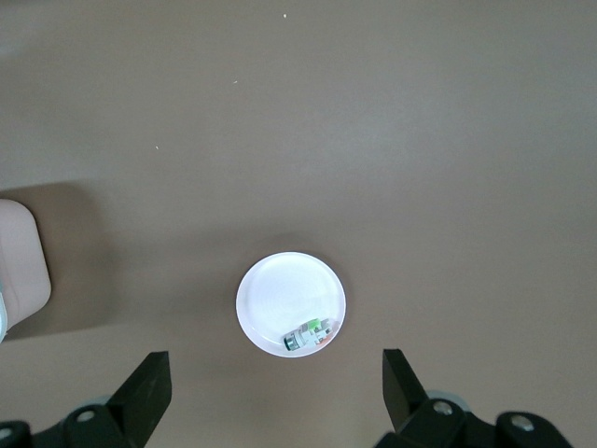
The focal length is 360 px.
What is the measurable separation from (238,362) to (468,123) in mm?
561

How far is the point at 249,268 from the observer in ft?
2.021

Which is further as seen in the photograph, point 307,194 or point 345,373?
point 345,373

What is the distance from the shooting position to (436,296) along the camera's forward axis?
24.31 inches

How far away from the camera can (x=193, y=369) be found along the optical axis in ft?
2.099

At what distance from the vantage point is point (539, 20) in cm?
55.9

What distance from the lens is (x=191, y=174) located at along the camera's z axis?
59.7 centimetres

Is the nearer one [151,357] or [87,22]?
[151,357]

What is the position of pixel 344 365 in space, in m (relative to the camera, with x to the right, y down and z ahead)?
(0.077, 0.247, 0.635)

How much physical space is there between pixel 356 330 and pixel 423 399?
1.747 ft

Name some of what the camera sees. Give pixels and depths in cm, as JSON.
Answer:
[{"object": "pink plate", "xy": [281, 285], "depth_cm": 61.4}]

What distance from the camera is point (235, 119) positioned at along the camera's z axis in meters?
0.585

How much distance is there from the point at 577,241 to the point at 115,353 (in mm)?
823

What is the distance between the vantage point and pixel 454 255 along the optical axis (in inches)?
23.94

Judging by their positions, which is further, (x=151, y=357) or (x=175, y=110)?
(x=175, y=110)

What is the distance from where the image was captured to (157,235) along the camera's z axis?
611 mm

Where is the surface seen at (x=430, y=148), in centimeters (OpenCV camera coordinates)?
(21.1, -12.5, 58.7)

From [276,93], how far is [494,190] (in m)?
0.392
